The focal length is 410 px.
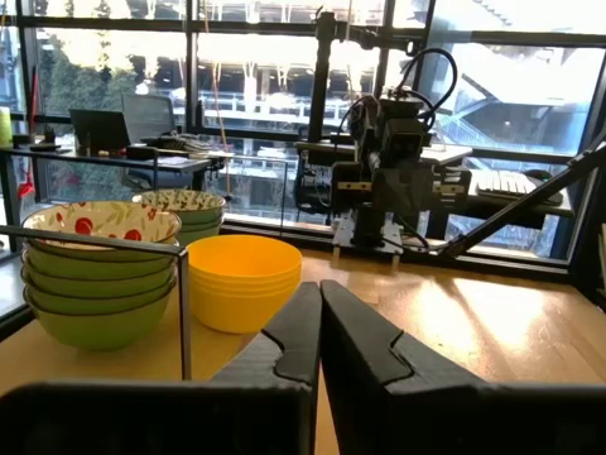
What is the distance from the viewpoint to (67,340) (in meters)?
0.309

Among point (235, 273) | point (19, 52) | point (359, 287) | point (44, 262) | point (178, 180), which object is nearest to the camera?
point (44, 262)

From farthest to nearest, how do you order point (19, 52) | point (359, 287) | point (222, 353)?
point (19, 52)
point (359, 287)
point (222, 353)

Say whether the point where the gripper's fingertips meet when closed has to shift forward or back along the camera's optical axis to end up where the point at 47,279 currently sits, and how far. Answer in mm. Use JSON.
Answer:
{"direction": "forward", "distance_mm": 178}

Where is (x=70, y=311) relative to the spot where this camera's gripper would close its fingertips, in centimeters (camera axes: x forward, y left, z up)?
(18.2, 17.7, -4.3)

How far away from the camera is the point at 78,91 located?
330.5 centimetres

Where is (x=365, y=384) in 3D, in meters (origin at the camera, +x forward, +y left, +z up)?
(0.066, -0.010, -0.025)

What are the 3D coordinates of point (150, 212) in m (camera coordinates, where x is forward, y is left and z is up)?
(0.386, 0.148, 0.014)

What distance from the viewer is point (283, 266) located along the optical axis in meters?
0.439

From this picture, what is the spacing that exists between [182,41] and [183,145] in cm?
127.9

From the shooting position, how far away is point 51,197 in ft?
11.228

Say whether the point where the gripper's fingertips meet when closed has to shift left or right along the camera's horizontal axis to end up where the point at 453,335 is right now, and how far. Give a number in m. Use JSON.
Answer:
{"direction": "right", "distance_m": 0.180}

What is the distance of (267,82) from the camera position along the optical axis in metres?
3.076

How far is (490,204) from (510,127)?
2.152 meters

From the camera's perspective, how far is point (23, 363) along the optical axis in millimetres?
317

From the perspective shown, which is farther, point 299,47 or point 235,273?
point 299,47

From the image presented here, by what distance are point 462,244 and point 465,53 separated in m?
2.517

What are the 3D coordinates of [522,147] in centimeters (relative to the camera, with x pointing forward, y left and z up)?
(288.6, -149.3, 54.9)

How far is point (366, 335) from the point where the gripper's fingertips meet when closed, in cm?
3.7

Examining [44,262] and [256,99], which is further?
[256,99]

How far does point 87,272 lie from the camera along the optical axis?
0.283 m

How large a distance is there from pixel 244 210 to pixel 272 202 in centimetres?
24.4

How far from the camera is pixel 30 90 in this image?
3.312m

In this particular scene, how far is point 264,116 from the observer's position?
314.0 cm

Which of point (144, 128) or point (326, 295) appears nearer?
point (326, 295)

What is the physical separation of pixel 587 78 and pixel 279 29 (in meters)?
2.050

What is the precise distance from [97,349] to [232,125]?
3036mm
